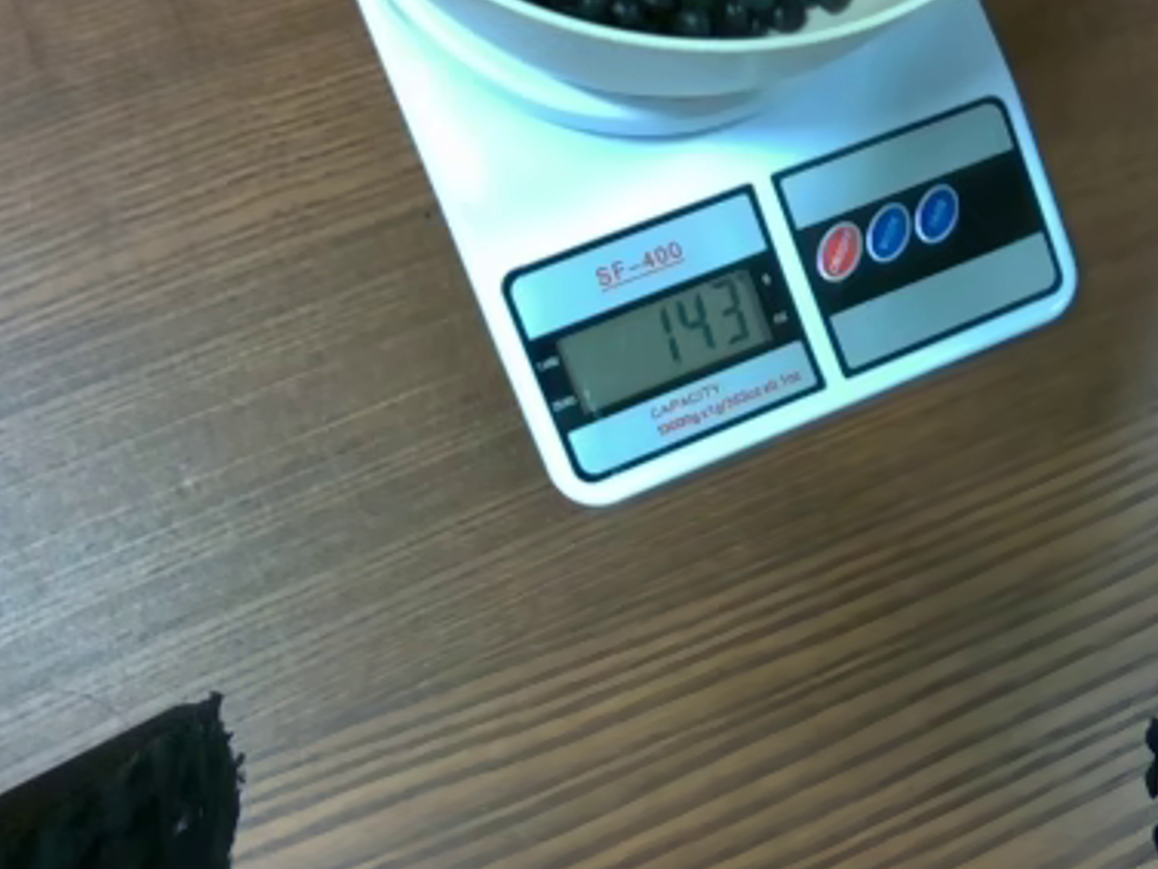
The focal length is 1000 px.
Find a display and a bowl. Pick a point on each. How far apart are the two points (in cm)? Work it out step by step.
Display: pixel (689, 330), depth ≈ 25.1 cm
Bowl: pixel (646, 69), depth ≈ 18.1 cm
Gap across the image ≈ 4.2 cm
Depth gap = 25.1 - 18.1 = 7.0 cm
Straight-line distance = √(gap across the image² + depth gap²) = √(4.2² + 7.0²) = 8.2 cm
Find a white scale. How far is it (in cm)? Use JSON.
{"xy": [741, 271], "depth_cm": 25.3}
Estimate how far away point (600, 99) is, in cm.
22.9
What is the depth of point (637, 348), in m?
0.249
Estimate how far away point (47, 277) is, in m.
0.246
